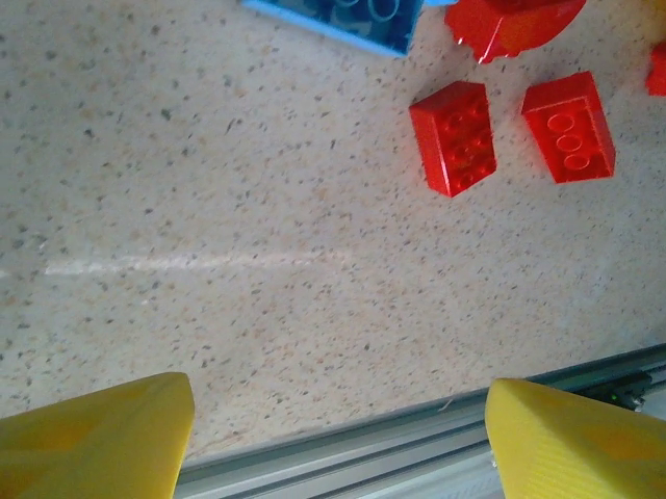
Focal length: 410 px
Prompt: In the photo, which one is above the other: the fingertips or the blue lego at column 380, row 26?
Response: the blue lego at column 380, row 26

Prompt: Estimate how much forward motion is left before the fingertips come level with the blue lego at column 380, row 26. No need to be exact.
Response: 11 centimeters

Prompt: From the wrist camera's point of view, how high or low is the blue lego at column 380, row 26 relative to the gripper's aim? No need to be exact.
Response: up 8 centimeters

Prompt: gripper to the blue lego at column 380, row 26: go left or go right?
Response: right

